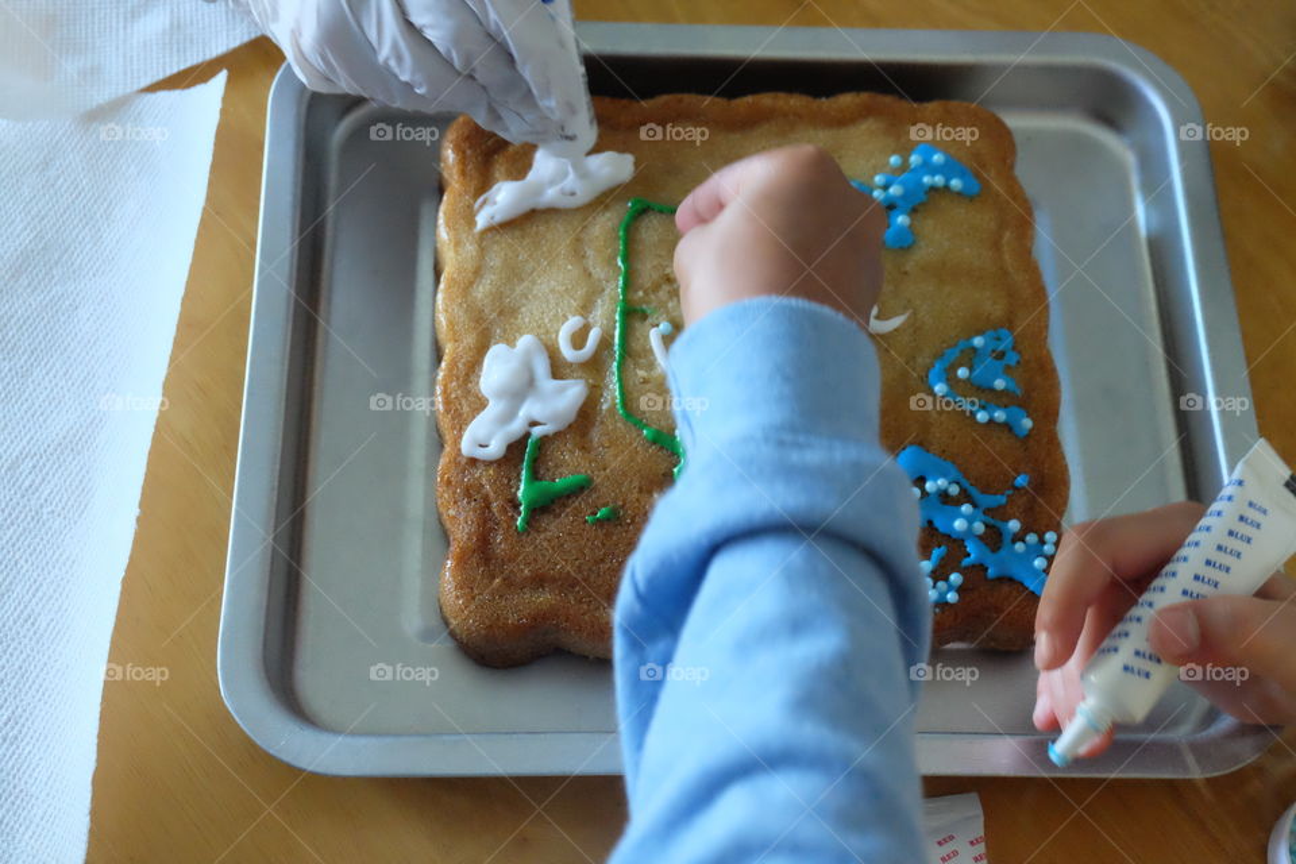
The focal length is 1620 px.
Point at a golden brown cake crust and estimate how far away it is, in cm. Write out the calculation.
Location: (631, 471)
Edge pixels: (442, 439), (1030, 255)
Apparent span = √((1030 − 442)² + (439 − 255)²) = 616 px
True span ≈ 20.7 cm
Depth = focal length × true span / apparent span = 1620 × 20.7 / 616 = 54.4 cm
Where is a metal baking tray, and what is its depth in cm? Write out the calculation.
Location: (381, 446)
Edge pixels: (235, 519), (1223, 259)
Apparent span = √((1223 − 235)² + (519 − 259)²) = 1022 px
True span ≈ 35.0 cm
Depth = focal length × true span / apparent span = 1620 × 35.0 / 1022 = 55.5 cm
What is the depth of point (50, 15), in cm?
58.6
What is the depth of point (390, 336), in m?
0.558
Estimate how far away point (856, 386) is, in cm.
41.9
